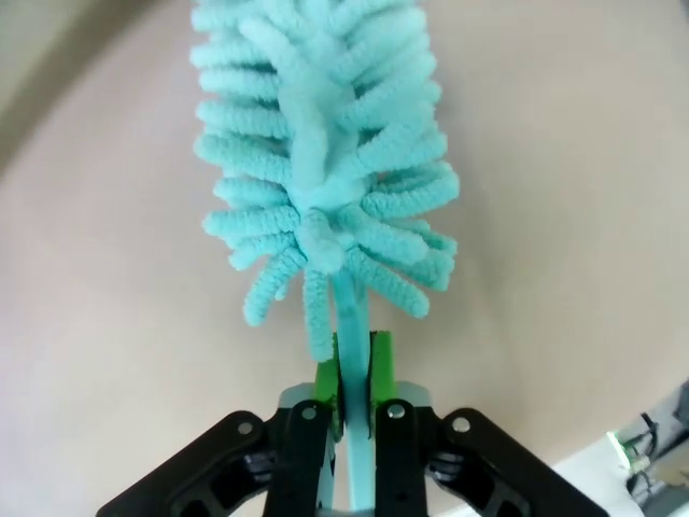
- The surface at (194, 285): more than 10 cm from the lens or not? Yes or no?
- yes
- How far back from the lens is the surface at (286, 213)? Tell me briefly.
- That's 11.3 cm.
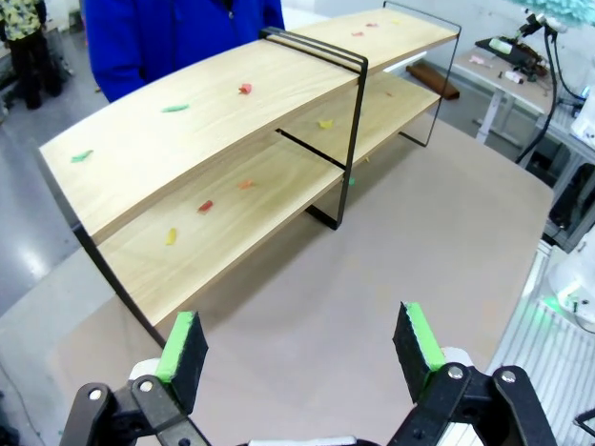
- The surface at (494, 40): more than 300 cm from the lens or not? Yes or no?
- no
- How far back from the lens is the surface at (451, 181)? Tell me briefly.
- That's 82.2 cm.
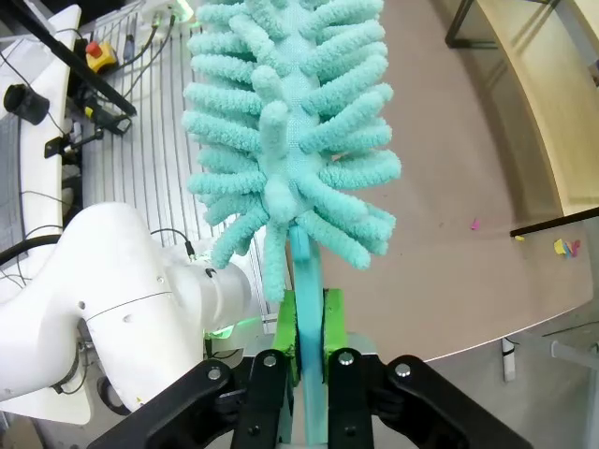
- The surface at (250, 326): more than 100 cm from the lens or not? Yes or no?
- no
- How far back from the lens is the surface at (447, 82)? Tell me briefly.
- That's 56.7 cm.
